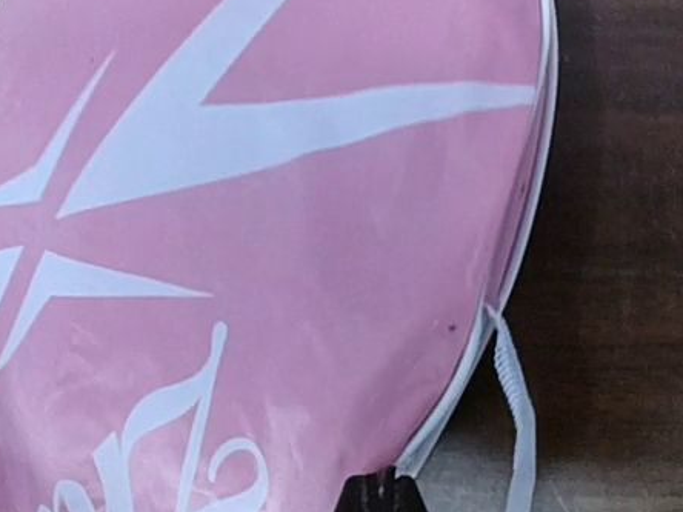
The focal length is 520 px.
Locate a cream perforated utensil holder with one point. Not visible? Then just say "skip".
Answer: skip
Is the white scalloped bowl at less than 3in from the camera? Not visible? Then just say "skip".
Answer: skip
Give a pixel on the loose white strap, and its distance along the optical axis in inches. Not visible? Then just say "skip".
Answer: [523, 437], 4.5in
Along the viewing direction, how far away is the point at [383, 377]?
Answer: About 4.4in
